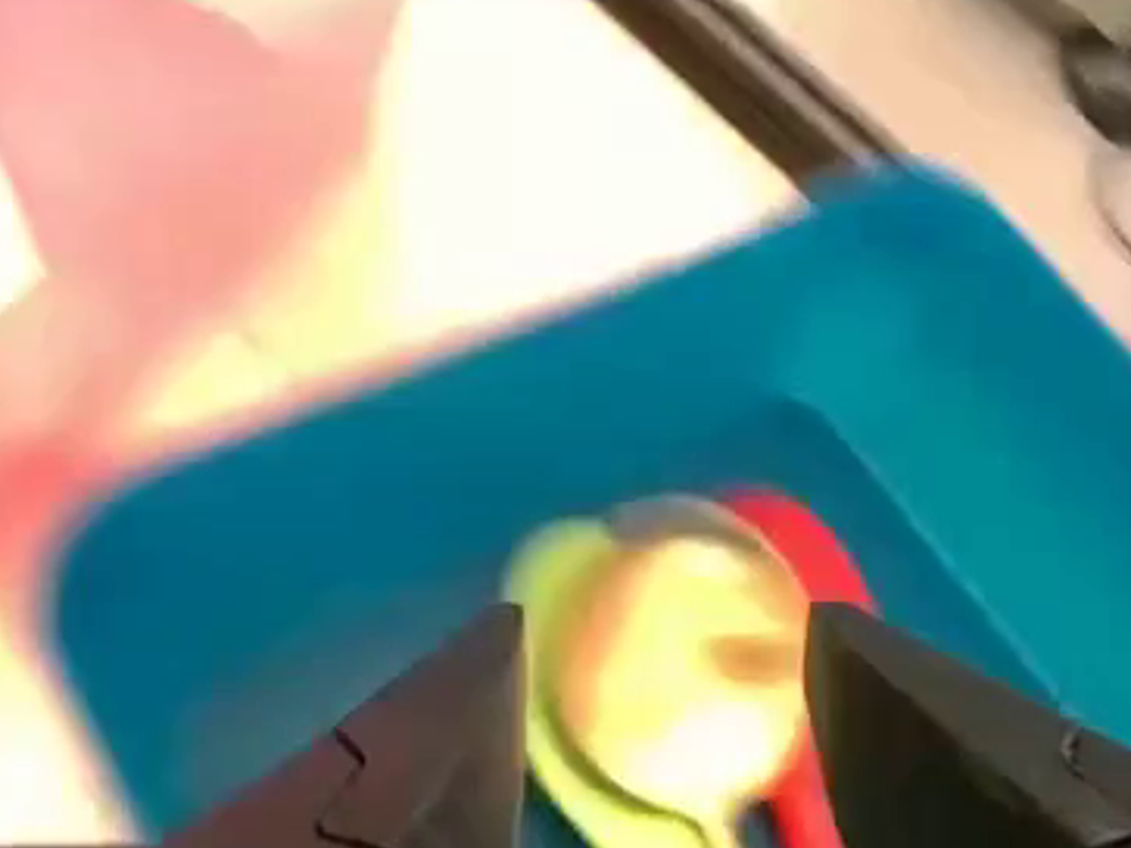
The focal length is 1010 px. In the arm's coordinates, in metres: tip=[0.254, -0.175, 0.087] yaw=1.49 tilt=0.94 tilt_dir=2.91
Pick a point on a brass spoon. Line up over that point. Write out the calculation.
Brass spoon: pixel (674, 693)
Spot straight below the gripper: (545, 800)
Offset right in the picture ≈ 0.021 m
Offset up in the picture ≈ 0.017 m
Picture right, in the arm's axes = (cos(yaw), sin(yaw)) = (cos(1.49), sin(1.49)) = (0.081, 0.997)
Picture up, in the arm's axes = (-sin(yaw), cos(yaw)) = (-0.997, 0.081)
Move = offset right × picture right + offset up × picture up = 0.021 × (0.081, 0.997) + 0.017 × (-0.997, 0.081) = (-0.015, 0.022) m
New position = tip + move = (0.254, -0.175) + (-0.015, 0.022) = (0.239, -0.153) m
Length of the move = √((-0.015)² + 0.022²) = 0.027 m
Already lined up (within 0.02 m)? 0.027 ≥ 0.02, so no
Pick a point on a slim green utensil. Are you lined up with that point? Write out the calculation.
Slim green utensil: pixel (646, 840)
Spot straight below the gripper: (545, 800)
Offset right in the picture ≈ 0.018 m
Offset up in the picture ≈ -0.006 m
Picture right, in the arm's axes = (cos(yaw), sin(yaw)) = (cos(1.49), sin(1.49)) = (0.081, 0.997)
Picture up, in the arm's axes = (-sin(yaw), cos(yaw)) = (-0.997, 0.081)
Move = offset right × picture right + offset up × picture up = 0.018 × (0.081, 0.997) + (-0.006) × (-0.997, 0.081) = (0.007, 0.017) m
New position = tip + move = (0.254, -0.175) + (0.007, 0.017) = (0.261, -0.158) m
Length of the move = √(0.007² + 0.017²) = 0.018 m
Lined up (within 0.02 m)? 0.018 < 0.02, so yes
